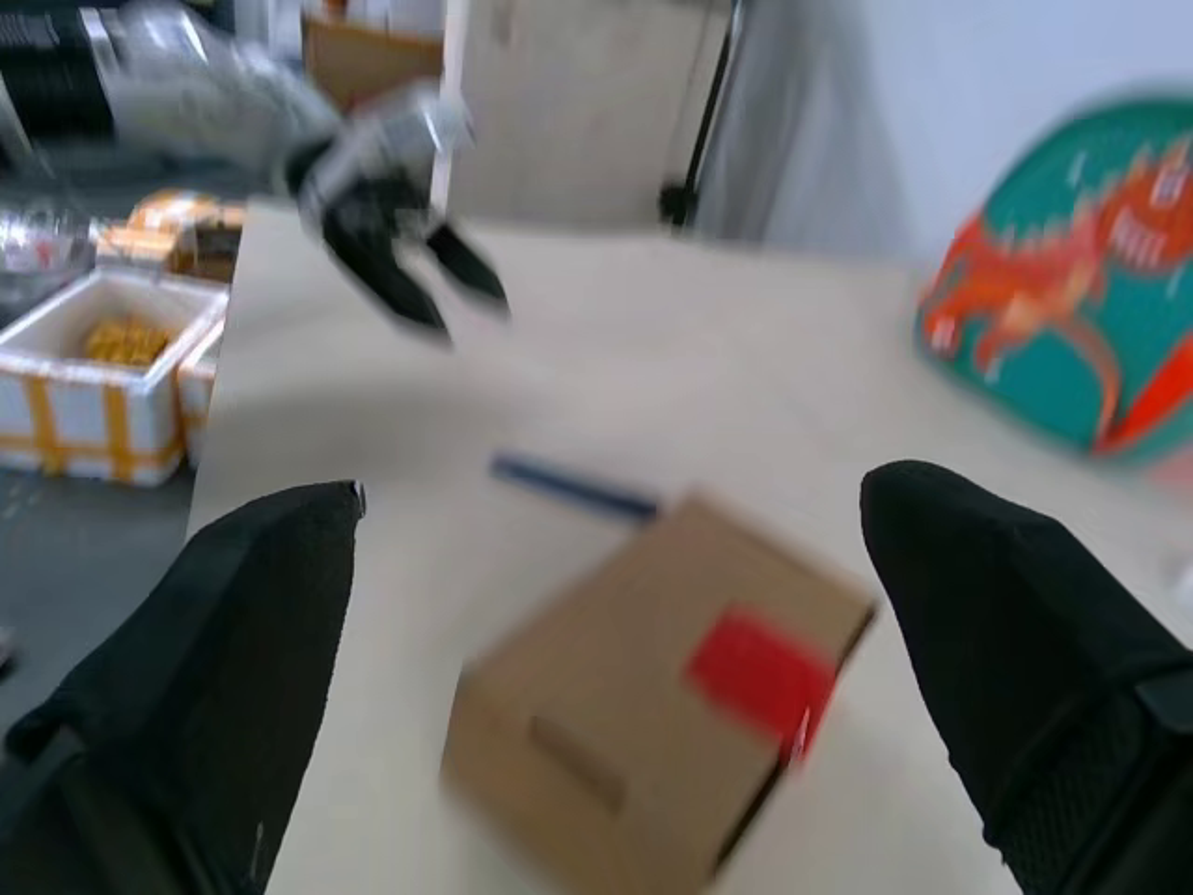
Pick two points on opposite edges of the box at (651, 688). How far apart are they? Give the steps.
Actual size ~ 15.5 cm
Endpoints: (529, 855), (764, 535)
Apparent size = sqrt((764 - 529)**2 + (855 - 535)**2) = 397 px
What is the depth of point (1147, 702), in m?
0.057
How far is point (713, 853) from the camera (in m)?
0.195
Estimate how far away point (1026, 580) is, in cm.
6.8
